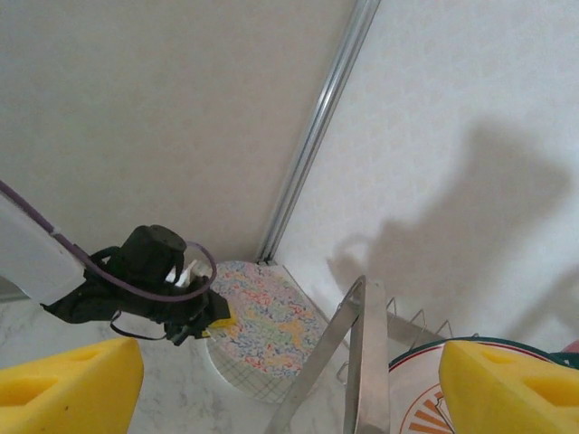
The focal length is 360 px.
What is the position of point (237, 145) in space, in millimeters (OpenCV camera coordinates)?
(-112, -163, 773)

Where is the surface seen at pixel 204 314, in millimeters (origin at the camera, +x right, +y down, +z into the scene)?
(-127, 141, 531)

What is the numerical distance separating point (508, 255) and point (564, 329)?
0.386ft

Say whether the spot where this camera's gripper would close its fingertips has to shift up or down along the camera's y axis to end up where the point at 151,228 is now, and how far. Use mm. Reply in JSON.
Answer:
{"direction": "up", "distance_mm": 25}

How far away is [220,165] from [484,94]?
0.52m

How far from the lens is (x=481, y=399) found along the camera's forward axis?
74 millimetres

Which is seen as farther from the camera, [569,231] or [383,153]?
[383,153]

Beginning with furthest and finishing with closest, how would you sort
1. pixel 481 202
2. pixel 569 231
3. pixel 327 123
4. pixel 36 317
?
pixel 327 123 → pixel 36 317 → pixel 481 202 → pixel 569 231

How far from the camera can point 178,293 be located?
504 millimetres

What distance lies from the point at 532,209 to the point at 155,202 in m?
0.67

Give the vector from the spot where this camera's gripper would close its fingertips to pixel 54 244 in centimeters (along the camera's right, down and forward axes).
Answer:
(-23.5, -1.1, 26.0)

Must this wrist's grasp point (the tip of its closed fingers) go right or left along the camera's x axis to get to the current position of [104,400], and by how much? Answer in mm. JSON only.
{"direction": "left", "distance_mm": 41}

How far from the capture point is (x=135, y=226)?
750 millimetres

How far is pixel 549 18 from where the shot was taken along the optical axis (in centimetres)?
47.8

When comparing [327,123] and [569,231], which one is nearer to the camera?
[569,231]

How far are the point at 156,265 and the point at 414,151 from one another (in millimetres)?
484

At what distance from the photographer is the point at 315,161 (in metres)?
0.88

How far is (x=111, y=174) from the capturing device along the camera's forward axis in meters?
0.65

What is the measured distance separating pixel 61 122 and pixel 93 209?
17.9cm

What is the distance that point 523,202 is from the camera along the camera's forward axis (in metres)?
0.51

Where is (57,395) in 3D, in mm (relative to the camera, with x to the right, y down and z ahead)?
(-41, 31, 63)

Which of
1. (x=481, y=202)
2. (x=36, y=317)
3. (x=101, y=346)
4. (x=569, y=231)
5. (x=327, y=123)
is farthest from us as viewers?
(x=327, y=123)

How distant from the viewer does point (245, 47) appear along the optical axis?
64.8cm

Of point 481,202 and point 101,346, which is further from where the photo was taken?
point 481,202

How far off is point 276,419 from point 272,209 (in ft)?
1.87

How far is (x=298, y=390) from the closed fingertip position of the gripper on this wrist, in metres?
0.38

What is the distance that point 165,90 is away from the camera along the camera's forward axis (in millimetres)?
614
